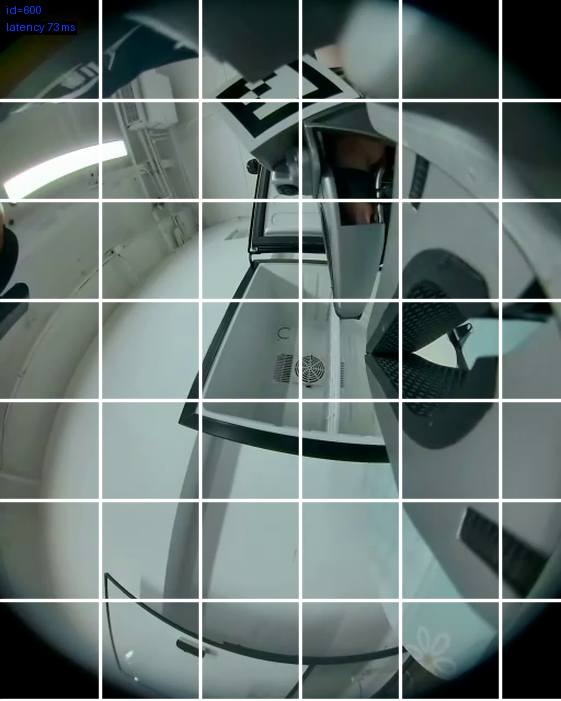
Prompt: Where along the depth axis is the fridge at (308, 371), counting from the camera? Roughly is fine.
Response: 43 centimetres

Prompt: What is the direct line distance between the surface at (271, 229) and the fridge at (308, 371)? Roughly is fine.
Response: 37 centimetres

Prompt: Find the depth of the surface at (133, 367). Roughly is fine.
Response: 87 centimetres

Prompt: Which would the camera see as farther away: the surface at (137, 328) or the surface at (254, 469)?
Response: the surface at (137, 328)

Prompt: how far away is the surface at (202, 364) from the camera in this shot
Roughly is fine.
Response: 25 centimetres

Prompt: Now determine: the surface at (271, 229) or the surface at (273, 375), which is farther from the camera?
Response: the surface at (273, 375)

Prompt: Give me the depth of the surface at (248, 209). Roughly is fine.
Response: 205 centimetres

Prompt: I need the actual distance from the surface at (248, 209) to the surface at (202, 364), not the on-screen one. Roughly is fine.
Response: 284 centimetres

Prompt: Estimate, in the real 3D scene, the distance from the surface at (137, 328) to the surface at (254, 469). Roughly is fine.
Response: 133 centimetres

